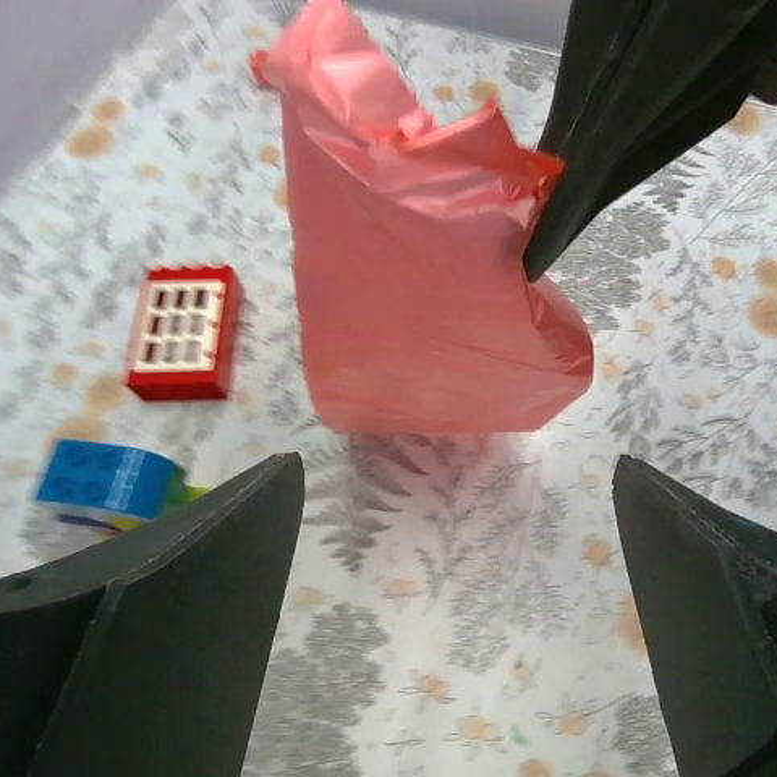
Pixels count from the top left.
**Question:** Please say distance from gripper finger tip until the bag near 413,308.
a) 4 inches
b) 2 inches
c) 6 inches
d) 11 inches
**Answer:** b)

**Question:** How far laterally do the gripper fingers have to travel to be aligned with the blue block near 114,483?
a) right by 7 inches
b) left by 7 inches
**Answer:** b)

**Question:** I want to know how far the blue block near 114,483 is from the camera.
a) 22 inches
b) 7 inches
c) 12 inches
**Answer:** c)

